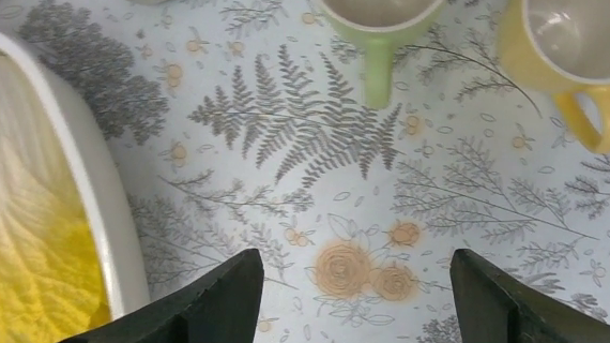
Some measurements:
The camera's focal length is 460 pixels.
- Someone directly behind the camera, looking where it looks, wants to face the yellow mug. Should they turn left or right?
- right
- Swiping the yellow mug away from the gripper: left or right, from the camera's view?
- right
